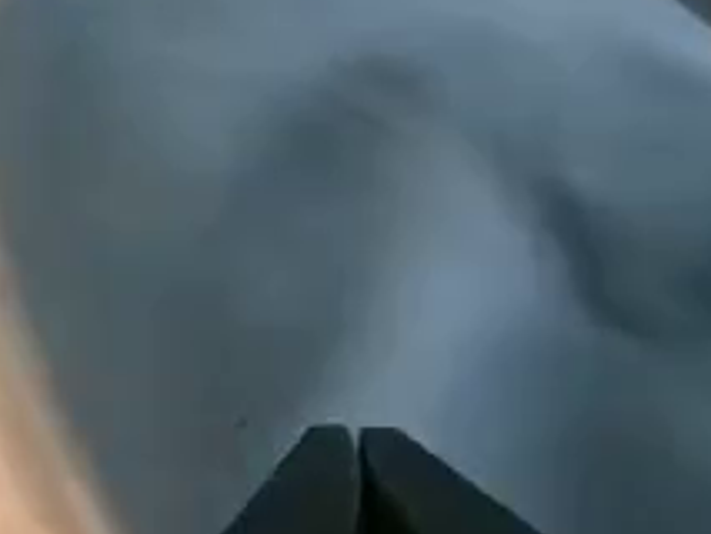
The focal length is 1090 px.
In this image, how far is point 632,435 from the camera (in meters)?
0.289

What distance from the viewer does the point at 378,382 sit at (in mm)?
276

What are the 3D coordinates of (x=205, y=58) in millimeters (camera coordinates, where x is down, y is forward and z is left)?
(-54, 279, 40)

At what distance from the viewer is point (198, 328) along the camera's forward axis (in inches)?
11.01

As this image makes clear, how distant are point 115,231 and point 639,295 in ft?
0.455

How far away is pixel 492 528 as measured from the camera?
81 mm

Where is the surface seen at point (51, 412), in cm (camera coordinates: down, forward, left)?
(3.8, 28.0, 8.1)

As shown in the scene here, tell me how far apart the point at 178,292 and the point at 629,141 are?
0.403ft

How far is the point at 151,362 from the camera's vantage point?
280 mm

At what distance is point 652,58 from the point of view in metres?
0.287

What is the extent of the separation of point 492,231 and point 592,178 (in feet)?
0.095

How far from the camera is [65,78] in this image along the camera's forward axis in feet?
0.912

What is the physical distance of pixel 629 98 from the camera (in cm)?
28.6

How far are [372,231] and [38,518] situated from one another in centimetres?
11.6

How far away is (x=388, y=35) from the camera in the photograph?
0.925ft

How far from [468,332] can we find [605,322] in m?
0.037

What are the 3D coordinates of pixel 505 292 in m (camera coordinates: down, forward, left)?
(0.007, 0.287, -0.038)

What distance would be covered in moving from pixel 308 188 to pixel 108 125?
55mm
